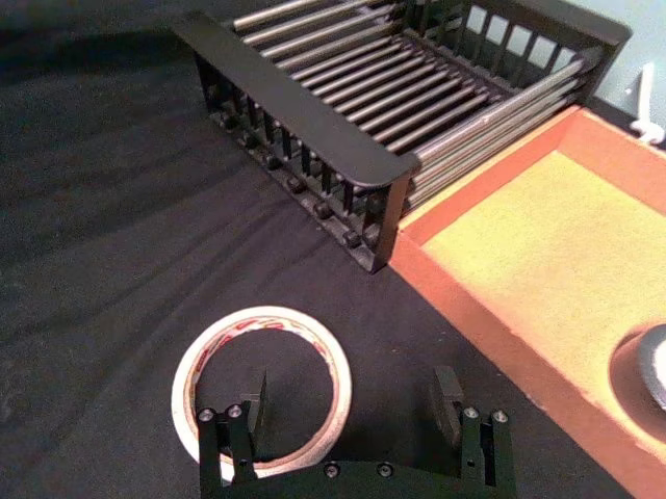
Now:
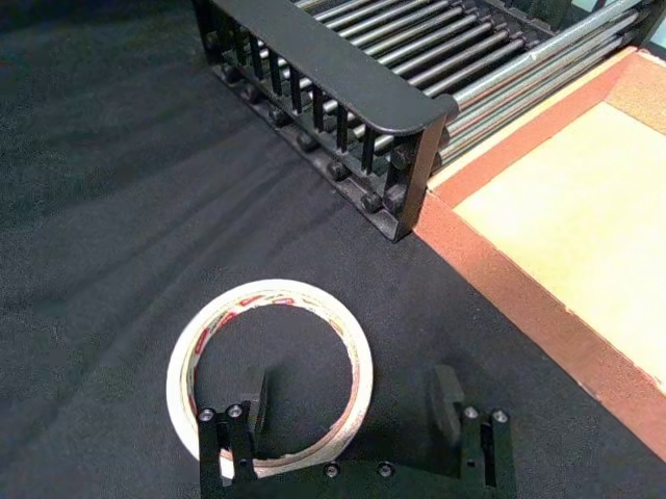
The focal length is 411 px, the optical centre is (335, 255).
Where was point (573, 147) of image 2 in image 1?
[529, 190]
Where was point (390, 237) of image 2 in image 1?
[368, 269]
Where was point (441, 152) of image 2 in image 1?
[410, 198]
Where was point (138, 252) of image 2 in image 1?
[146, 281]
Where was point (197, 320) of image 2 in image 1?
[198, 342]
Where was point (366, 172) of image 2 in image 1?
[347, 212]
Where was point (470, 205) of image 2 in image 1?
[437, 242]
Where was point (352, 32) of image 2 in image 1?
[337, 85]
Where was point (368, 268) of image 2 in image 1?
[349, 296]
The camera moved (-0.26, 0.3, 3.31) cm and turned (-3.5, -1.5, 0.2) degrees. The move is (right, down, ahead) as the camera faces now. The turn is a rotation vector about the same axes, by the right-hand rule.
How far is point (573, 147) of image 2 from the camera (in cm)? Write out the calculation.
Same point in image 1: (529, 190)
Lens distortion: small
Without the rotation = (529, 190) rotated by (3.5, 1.5, -0.2) degrees = (544, 162)
Disparity in x = 544 - 573 = -29 px
Pixels from centre = 544 - 335 = 209 px
Depth = (focal length × move right - pixels from centre × move ahead) / disparity = (411 × (-0.26) - 209 × 3.31) / (-29) = (-106.86 - 691.79) / (-29) = -798.65 / (-29) = 27.5 cm
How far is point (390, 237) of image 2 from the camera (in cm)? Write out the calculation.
Same point in image 1: (368, 269)
Lens distortion: small
Without the rotation = (368, 269) rotated by (3.5, 1.5, -0.2) degrees = (379, 244)
Disparity in x = 379 - 390 = -11 px
Pixels from centre = 379 - 335 = 44 px
Depth = (focal length × move right - pixels from centre × move ahead) / disparity = (411 × (-0.26) - 44 × 3.31) / (-11) = (-106.86 - 145.64) / (-11) = -252.5 / (-11) = 23.0 cm
